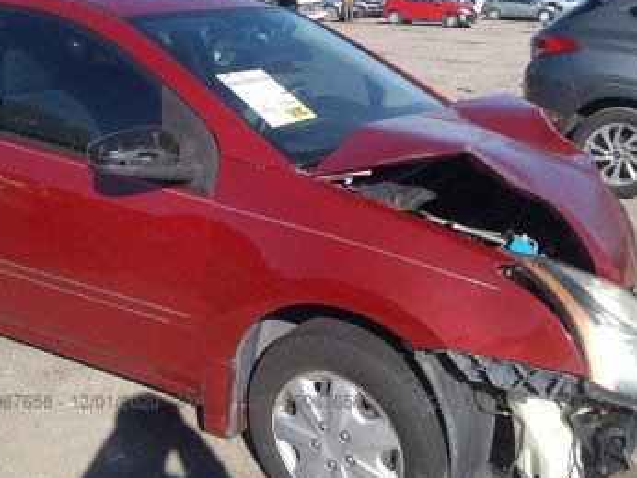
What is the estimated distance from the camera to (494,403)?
2.90 metres

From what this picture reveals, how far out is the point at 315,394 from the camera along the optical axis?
293 centimetres

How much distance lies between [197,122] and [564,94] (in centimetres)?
475

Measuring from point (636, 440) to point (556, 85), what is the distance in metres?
4.64

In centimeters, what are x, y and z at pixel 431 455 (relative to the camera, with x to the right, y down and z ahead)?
(33, 64, 274)

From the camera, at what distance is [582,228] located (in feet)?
9.97

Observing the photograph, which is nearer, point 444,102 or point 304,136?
point 304,136

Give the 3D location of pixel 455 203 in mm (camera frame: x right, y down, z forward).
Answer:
(516, -139, 3461)

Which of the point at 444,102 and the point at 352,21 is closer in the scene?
the point at 444,102

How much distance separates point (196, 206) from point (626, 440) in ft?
5.06

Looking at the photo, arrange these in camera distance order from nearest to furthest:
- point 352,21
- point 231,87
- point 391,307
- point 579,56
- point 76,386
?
point 391,307 < point 231,87 < point 76,386 < point 579,56 < point 352,21

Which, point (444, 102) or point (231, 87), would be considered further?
point (444, 102)

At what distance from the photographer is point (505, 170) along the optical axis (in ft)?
9.74

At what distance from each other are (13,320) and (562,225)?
213cm

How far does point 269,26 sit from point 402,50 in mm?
19437

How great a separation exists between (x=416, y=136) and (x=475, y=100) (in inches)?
44.5

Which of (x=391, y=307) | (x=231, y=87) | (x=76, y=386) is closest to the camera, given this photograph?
(x=391, y=307)

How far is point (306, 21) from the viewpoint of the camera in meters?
4.31

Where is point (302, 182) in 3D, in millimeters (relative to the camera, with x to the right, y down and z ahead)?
(-52, -182, 2891)

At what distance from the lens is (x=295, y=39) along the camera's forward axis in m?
3.91

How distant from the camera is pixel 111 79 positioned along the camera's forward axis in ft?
10.5

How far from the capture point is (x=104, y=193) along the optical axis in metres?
3.12

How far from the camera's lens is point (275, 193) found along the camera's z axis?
290cm
